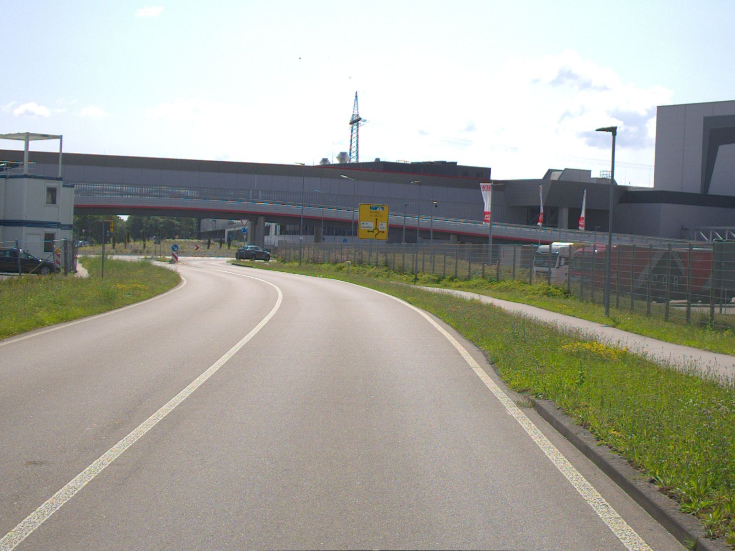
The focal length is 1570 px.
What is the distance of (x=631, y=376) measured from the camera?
709 inches

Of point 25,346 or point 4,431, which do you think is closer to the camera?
point 4,431

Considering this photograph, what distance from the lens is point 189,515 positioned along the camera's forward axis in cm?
907

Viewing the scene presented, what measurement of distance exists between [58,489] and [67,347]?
1335cm

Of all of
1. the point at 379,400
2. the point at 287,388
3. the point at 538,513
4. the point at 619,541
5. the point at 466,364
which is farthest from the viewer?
the point at 466,364

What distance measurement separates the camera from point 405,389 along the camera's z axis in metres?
17.2

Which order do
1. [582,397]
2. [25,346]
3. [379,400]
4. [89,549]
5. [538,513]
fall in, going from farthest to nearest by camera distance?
1. [25,346]
2. [379,400]
3. [582,397]
4. [538,513]
5. [89,549]

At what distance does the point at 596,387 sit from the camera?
16.5m

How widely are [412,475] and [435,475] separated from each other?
0.62 feet

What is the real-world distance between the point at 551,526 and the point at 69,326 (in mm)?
20344

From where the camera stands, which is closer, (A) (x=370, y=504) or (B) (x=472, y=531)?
(B) (x=472, y=531)

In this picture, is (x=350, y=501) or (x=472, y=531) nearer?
(x=472, y=531)

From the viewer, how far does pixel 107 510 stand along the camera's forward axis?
9.11 m

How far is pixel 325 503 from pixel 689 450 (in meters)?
2.70

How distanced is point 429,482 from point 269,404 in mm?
4971

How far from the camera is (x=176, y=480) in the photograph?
10372mm

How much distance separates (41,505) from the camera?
927cm

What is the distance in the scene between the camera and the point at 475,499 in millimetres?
9793

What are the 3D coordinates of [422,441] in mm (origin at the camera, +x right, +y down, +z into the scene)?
(441, 1324, 12589)

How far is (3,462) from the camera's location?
11.1m

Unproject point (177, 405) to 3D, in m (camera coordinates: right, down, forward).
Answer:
(-1.83, 1.24, 15.14)

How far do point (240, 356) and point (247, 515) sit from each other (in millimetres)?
12714

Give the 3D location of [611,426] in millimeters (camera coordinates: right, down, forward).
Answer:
(1938, 1191, 12482)
